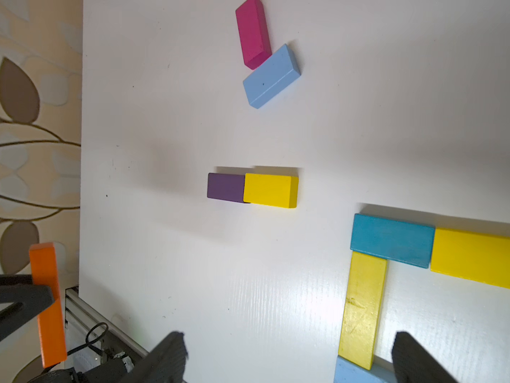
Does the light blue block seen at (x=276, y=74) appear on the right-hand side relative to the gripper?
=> no
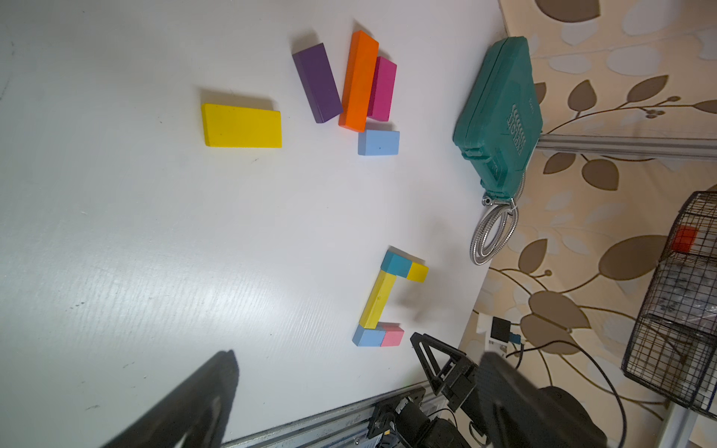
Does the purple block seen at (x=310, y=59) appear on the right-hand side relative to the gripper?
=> no
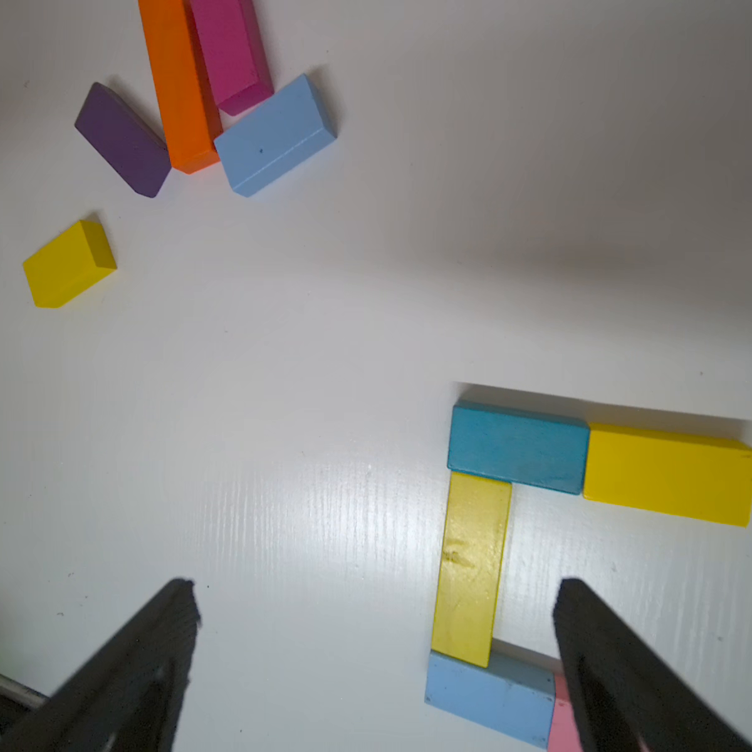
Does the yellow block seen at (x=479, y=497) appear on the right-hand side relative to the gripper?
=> yes
